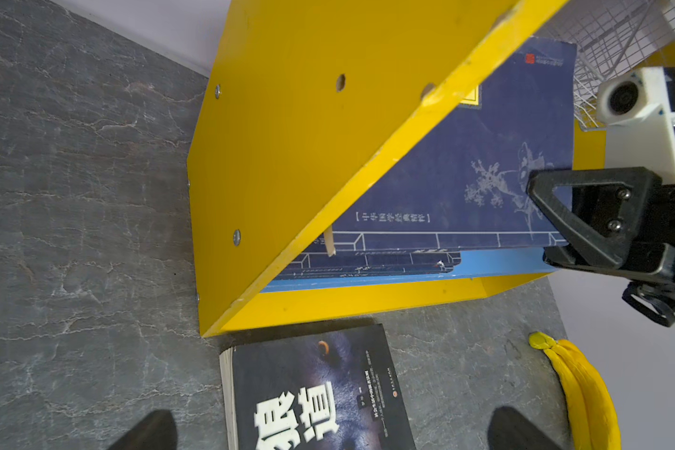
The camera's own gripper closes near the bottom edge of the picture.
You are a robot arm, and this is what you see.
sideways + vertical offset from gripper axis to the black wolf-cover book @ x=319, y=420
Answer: It's 0.4 cm left and 20.7 cm down.
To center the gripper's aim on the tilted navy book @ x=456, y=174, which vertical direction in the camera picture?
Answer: Up, as the camera sees it.
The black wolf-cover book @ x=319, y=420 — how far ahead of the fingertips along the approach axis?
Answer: 15.7 cm or so.
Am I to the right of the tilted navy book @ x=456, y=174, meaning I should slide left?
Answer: No.
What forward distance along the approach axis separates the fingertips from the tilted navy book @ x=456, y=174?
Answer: 13.0 cm more.
